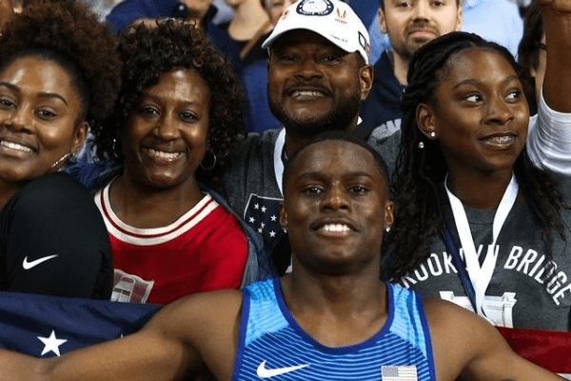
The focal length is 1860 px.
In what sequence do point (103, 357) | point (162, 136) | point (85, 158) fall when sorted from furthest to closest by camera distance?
point (85, 158), point (162, 136), point (103, 357)

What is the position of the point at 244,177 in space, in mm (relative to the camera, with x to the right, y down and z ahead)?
(-151, -47, 6785)

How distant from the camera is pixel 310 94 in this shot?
22.0 feet

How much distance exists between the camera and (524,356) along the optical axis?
17.5 ft

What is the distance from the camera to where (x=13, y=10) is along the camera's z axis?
6.75m

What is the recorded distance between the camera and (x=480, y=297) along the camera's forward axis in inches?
223

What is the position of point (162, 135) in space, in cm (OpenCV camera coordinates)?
(-42, -19, 637)

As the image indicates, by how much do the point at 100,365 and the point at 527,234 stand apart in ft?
5.07

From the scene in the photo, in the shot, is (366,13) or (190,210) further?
(366,13)

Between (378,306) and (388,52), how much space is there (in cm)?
325

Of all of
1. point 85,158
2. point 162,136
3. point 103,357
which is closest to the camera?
point 103,357

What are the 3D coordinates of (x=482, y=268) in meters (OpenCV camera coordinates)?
(0.61, 0.24, 5.72)

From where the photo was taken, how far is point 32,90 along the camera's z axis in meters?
5.68

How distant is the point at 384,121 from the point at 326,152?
2.44 meters

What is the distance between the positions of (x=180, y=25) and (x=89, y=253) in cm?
186

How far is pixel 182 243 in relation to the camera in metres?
6.36

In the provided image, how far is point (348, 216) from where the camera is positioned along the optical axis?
5.16m

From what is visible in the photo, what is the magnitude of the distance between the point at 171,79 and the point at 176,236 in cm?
56

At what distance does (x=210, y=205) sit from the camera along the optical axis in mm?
6566

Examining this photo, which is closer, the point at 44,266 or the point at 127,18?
the point at 44,266

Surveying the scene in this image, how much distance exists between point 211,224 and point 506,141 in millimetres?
1166

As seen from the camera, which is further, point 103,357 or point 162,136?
point 162,136

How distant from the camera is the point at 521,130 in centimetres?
586
